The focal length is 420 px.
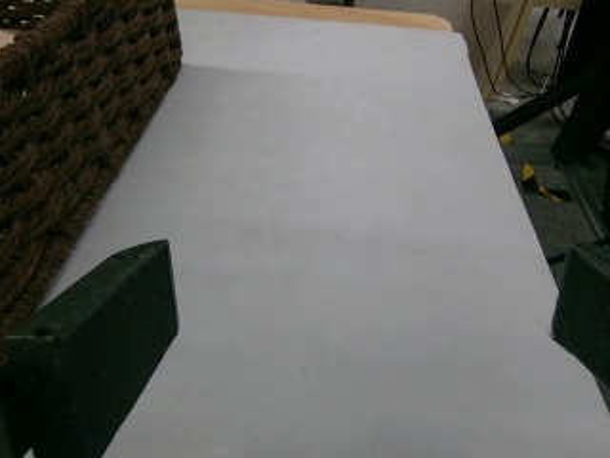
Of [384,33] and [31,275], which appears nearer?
[31,275]

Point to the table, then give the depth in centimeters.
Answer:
(334, 237), 20.1 centimeters

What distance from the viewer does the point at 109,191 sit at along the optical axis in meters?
0.22

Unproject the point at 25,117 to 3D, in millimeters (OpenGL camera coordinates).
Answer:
(-103, 41, -158)

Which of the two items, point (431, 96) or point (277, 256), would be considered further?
point (431, 96)

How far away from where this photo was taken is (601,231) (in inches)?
41.49

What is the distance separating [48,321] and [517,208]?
0.22m

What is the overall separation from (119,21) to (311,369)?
0.640 ft

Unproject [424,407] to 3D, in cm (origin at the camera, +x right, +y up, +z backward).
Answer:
(4.3, -6.4, -14.6)

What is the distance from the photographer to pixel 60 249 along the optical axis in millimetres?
180

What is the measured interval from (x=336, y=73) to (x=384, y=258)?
18.1 centimetres

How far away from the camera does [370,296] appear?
17.9 centimetres

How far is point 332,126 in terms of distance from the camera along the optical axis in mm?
266

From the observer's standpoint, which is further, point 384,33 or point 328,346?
point 384,33

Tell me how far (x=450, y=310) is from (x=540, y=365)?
0.129 feet

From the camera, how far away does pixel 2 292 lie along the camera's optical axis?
0.15m

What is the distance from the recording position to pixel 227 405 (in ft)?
0.48

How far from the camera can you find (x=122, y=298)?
7.5 centimetres
